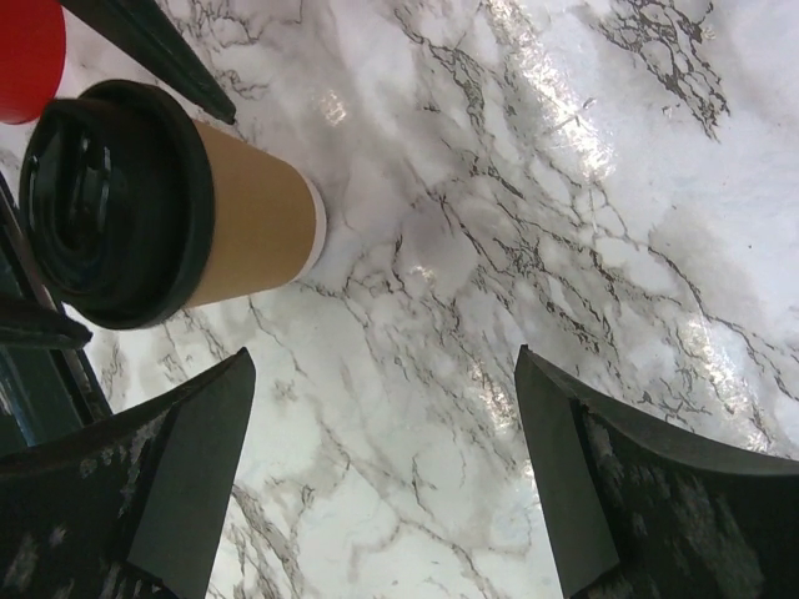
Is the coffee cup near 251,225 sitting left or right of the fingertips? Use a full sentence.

Compared with the jaws, the coffee cup near 251,225 is off to the left.

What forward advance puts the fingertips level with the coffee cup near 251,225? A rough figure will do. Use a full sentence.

In the gripper's forward direction, the gap from the tips to the coffee cup near 251,225 measures 6 cm.

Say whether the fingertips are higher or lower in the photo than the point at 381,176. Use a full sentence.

In the photo, the fingertips appear lower than the point at 381,176.

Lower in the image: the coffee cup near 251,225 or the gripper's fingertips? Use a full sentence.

In the image, the gripper's fingertips appear lower than the coffee cup near 251,225.

